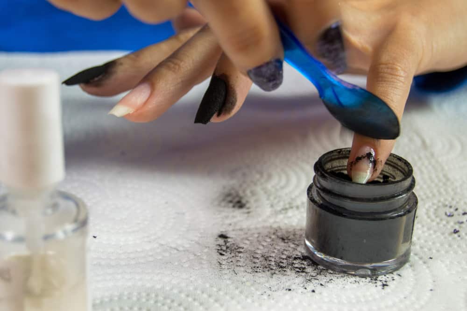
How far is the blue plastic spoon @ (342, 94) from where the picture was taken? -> About 0.253 meters.
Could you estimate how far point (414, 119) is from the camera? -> About 0.365 meters.
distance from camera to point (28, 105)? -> About 0.194 meters.
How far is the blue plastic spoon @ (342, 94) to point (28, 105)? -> About 0.103 meters.
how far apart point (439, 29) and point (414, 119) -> About 0.050 meters.
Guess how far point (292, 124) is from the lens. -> About 0.367 meters.
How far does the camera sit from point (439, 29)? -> About 0.331 meters.
